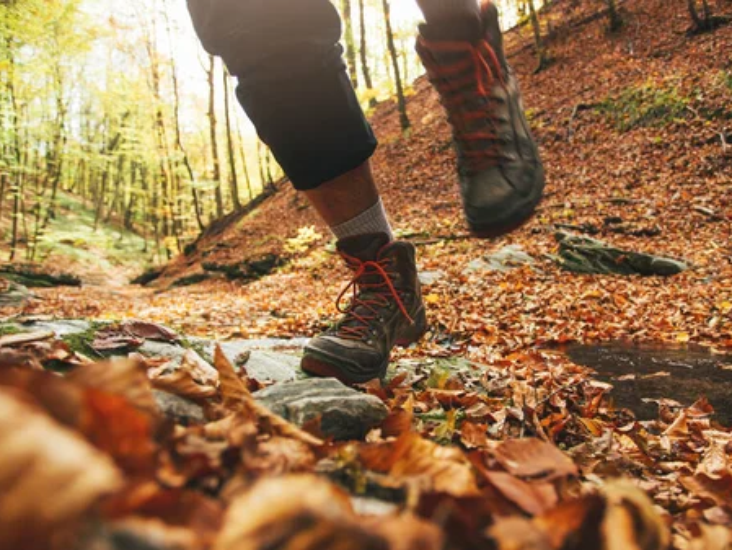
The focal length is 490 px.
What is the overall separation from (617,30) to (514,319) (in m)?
14.0

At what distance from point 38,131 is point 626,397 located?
24.0 meters

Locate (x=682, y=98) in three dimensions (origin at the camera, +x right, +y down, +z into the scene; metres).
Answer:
(6.87, -3.83, 10.09)

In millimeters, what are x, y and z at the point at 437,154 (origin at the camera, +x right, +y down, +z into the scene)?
(2110, -3512, 14115)

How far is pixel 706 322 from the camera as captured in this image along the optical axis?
407cm

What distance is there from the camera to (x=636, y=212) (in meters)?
8.01

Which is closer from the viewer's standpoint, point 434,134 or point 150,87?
point 434,134

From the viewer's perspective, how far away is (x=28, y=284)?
10.7 meters

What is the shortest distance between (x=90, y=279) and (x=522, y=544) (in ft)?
66.6

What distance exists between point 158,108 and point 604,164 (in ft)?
60.3

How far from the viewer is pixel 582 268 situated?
6.43 m

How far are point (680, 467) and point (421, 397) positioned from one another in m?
0.83

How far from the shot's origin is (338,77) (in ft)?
5.52

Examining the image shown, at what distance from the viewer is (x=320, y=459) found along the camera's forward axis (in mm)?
814

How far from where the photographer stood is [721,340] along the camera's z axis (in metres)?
3.60

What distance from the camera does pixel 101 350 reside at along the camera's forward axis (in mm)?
1789

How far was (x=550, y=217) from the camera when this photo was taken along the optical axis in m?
8.60

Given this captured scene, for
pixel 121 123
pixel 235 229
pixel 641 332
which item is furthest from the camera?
pixel 121 123

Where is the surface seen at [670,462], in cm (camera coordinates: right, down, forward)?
(93, 57, 143)

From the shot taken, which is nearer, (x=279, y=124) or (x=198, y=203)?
(x=279, y=124)

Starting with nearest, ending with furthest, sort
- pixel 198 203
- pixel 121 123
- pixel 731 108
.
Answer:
pixel 731 108 → pixel 198 203 → pixel 121 123

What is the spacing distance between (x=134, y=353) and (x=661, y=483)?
1.73 meters

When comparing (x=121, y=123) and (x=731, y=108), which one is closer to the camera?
(x=731, y=108)
